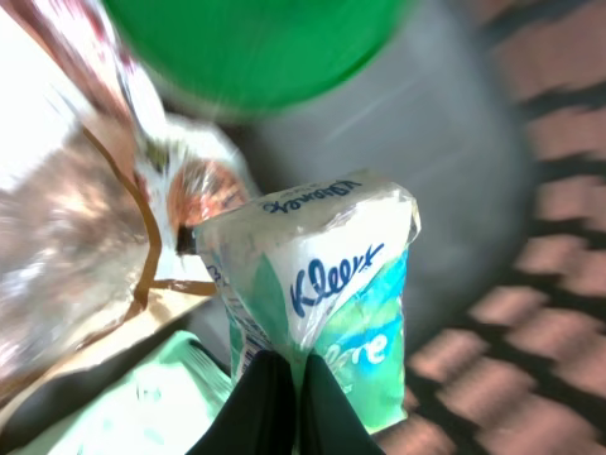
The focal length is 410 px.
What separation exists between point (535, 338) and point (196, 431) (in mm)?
135

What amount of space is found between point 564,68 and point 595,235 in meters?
0.065

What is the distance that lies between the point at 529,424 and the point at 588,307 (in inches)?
1.94

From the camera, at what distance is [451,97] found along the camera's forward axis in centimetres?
16.8

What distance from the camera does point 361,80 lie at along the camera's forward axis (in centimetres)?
15.8

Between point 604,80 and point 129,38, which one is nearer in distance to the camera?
point 129,38

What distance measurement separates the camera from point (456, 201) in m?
0.179

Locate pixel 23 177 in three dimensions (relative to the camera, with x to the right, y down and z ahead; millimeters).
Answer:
(-83, -15, 117)

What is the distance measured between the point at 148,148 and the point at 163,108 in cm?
1.3

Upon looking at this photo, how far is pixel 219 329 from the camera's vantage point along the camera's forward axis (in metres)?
0.168

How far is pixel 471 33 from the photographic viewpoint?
0.161 m

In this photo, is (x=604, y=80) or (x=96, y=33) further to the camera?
(x=604, y=80)

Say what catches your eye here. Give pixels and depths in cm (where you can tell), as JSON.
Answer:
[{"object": "crinkly clear-and-brown bag", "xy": [9, 254]}, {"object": "green round lid", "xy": [261, 44]}, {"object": "pale green package", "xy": [135, 411], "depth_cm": 14.9}, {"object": "Kleenex tissue pack", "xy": [323, 285]}]

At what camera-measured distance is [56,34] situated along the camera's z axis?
4.21 inches

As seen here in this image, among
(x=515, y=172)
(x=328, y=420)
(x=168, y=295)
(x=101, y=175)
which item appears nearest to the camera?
(x=328, y=420)

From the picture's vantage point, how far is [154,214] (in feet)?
0.433

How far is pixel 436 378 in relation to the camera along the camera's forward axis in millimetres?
168

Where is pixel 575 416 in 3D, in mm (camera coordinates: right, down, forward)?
(85, 59, 130)
